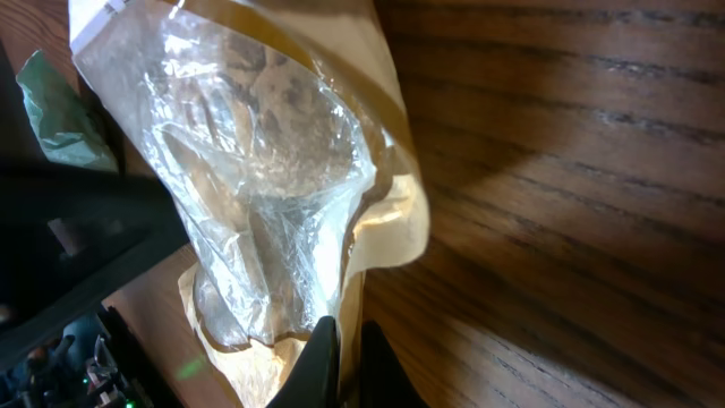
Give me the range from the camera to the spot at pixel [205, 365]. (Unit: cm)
That's 26.3 centimetres.
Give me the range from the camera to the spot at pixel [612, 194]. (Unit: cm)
That's 6.2 centimetres.
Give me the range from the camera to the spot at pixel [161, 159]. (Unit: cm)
That's 13.6 centimetres.
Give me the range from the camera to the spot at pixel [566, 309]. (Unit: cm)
That's 7.4 centimetres.
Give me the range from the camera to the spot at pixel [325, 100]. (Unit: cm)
That's 9.0 centimetres.
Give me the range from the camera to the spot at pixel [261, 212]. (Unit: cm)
That's 12.0 centimetres.
